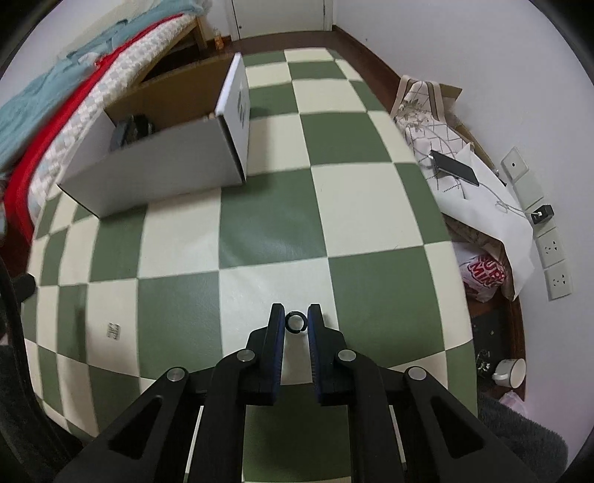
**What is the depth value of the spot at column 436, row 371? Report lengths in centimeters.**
Somewhere near 12.3 centimeters.

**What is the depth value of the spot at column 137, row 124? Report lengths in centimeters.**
Somewhere near 18.2 centimeters.

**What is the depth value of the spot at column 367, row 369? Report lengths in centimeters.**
Somewhere near 6.6 centimeters.

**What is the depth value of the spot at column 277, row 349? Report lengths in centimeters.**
Somewhere near 8.3 centimeters.

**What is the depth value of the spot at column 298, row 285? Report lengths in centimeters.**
Somewhere near 15.0 centimeters.

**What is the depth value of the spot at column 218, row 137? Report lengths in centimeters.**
Somewhere near 13.1 centimeters.

